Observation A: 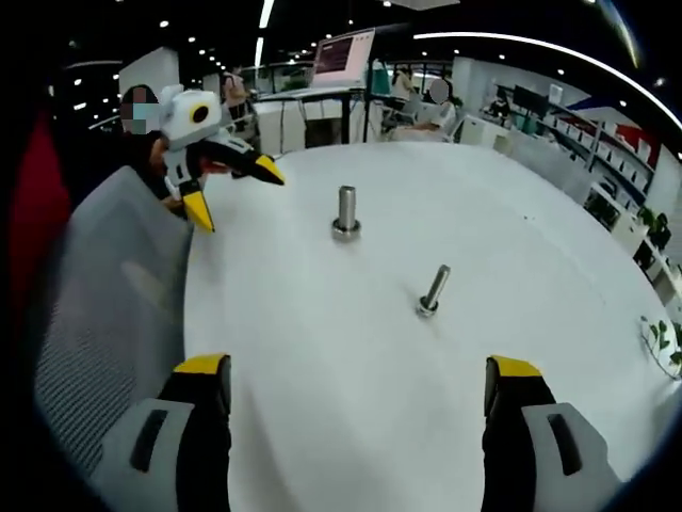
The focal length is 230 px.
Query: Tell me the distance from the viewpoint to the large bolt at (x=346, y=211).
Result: 253 mm.
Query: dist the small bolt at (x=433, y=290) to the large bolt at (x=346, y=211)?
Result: 132 mm.
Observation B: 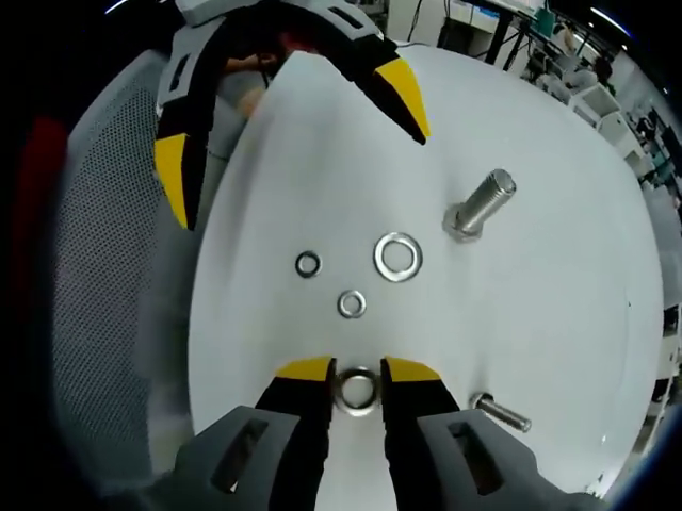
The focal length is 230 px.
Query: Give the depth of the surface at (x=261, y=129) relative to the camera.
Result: 194 mm.
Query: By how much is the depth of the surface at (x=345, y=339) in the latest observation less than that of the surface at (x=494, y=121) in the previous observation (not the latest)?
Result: 2626 mm.
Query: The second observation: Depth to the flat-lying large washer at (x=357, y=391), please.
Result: 132 mm.
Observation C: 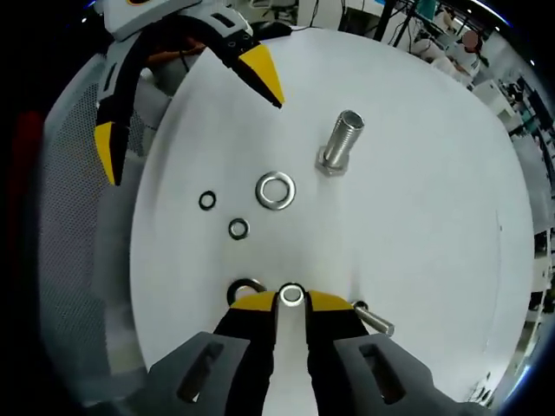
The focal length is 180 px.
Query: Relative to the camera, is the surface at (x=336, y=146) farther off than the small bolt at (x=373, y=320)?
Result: Yes.
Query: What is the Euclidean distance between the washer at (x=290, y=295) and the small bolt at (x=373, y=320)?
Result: 65 mm.
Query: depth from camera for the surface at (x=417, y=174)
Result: 170 mm.
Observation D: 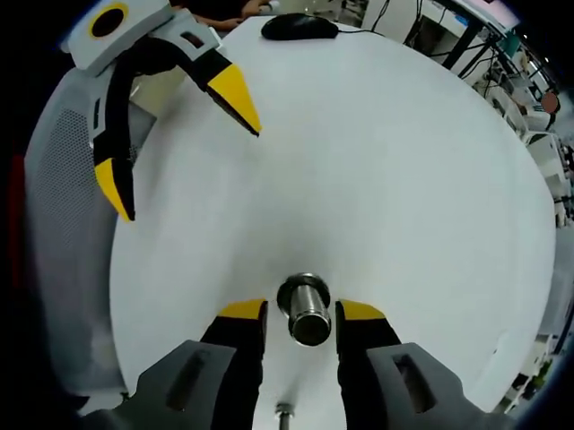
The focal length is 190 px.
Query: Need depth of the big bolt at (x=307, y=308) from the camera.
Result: 76 mm.
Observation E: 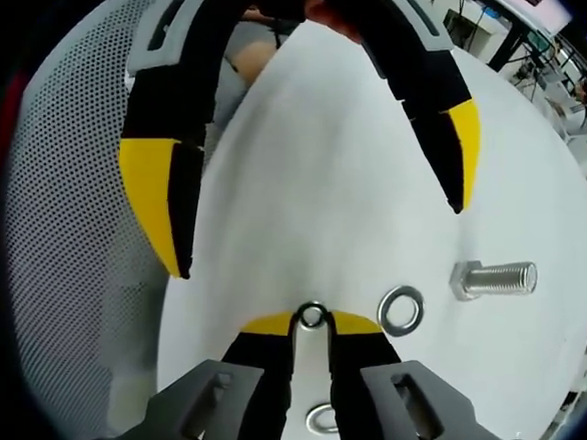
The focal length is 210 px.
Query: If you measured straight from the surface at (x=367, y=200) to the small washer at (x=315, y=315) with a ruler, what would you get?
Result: 82 mm.
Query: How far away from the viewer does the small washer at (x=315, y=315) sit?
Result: 121 mm.
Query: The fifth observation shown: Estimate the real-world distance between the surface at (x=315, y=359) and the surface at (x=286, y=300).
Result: 44 mm.
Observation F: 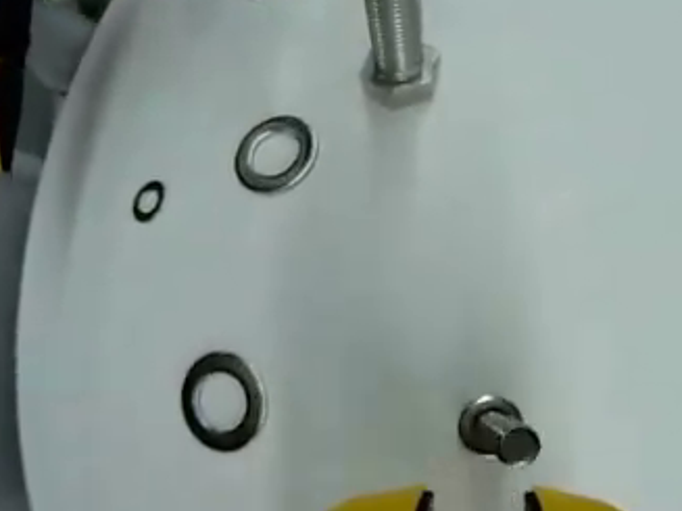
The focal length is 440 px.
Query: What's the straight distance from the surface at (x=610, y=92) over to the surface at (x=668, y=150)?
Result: 36 mm.
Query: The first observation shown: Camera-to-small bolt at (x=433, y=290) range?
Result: 181 mm.
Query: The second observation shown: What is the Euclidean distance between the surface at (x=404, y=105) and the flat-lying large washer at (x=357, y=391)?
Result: 170 mm.
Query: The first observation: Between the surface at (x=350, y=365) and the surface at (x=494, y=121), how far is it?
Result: 4415 mm.
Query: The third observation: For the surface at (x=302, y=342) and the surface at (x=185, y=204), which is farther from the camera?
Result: The surface at (x=185, y=204).
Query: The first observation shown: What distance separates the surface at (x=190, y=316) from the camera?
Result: 190 mm.
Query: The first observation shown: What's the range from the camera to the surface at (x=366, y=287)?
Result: 227 mm.
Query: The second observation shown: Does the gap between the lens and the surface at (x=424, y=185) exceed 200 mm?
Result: No.
